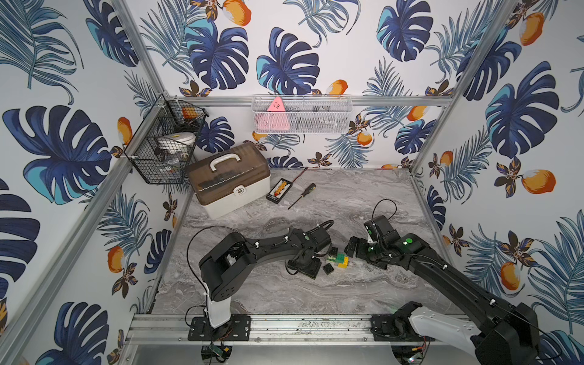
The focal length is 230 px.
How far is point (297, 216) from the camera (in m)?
1.050
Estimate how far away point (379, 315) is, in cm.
79.1
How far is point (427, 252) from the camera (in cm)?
53.9
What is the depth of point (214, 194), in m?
0.919
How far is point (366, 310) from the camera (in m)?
0.801
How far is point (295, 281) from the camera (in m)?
0.863
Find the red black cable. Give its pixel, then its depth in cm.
(305, 168), 123.6 cm
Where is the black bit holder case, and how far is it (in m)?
(279, 191), 1.109 m
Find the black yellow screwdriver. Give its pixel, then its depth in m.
(312, 187), 1.122 m
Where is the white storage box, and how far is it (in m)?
(227, 181), 0.903 m
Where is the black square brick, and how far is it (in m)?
(328, 269), 0.873 m
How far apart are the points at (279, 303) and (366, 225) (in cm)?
42.7
